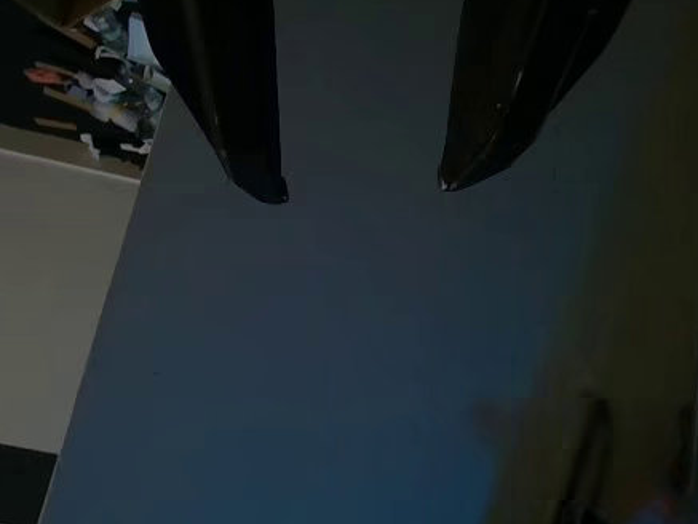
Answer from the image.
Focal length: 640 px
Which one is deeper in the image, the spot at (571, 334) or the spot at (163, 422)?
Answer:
The spot at (571, 334)
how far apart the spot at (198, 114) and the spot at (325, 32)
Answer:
Approx. 355 millimeters
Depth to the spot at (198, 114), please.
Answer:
Approx. 86 millimeters
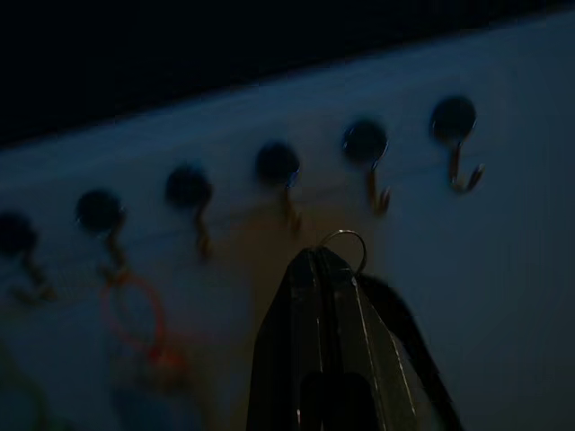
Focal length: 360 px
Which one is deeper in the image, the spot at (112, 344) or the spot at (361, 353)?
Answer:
The spot at (112, 344)
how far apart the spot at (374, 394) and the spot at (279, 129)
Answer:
Approx. 118 millimeters
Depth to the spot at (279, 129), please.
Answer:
Approx. 158 millimeters
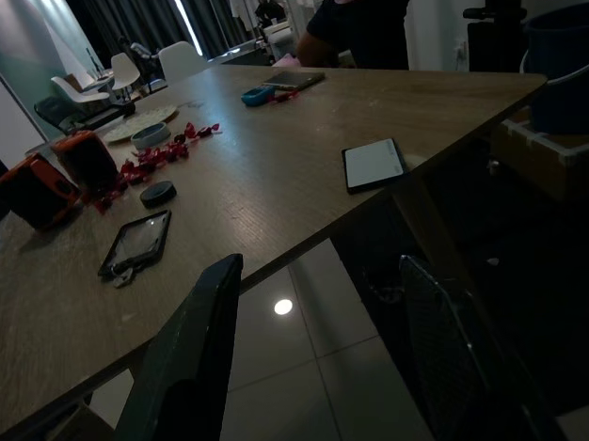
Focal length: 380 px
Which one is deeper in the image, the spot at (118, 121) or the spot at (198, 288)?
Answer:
The spot at (118, 121)
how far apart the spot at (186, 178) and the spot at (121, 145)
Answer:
Approx. 382 millimeters
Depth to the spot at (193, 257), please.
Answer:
Approx. 369 millimeters
